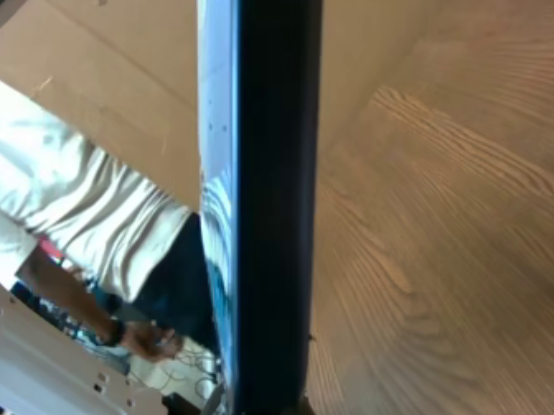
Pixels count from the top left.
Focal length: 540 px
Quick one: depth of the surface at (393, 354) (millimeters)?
495 mm from the camera.
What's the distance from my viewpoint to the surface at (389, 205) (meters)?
The depth is 0.662 m.
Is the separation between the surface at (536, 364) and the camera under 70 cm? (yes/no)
yes
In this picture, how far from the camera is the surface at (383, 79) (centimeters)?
The camera is 92.6 cm from the surface at (383, 79).
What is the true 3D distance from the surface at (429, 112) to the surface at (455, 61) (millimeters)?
Around 88 mm, point to point.
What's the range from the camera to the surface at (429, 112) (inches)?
Maybe 28.1 in.
